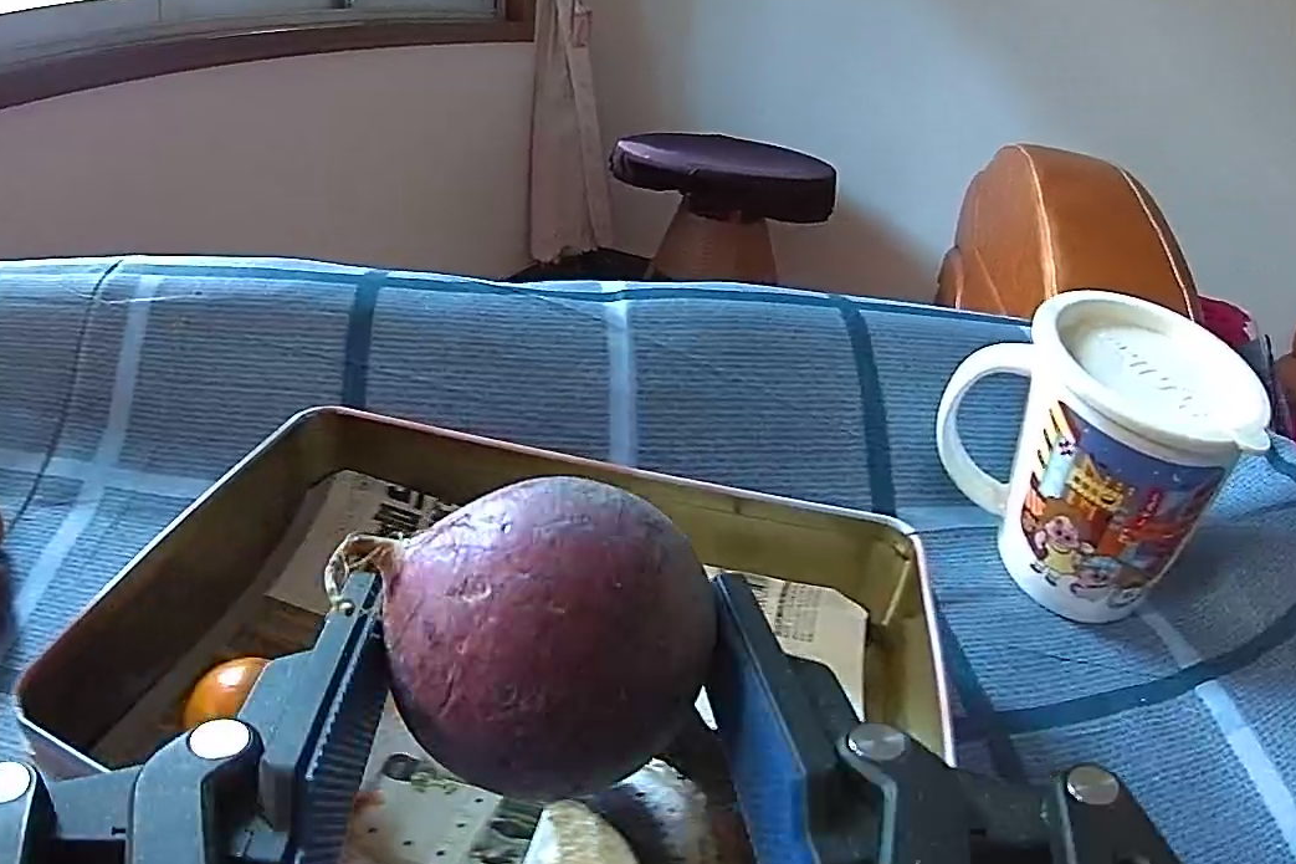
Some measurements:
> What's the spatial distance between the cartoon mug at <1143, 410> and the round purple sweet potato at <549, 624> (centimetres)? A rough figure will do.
21 cm
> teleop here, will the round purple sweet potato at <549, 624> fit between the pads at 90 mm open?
yes
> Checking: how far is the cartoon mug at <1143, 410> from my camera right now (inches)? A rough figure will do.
7 in
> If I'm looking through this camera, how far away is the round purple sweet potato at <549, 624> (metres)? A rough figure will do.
0.09 m
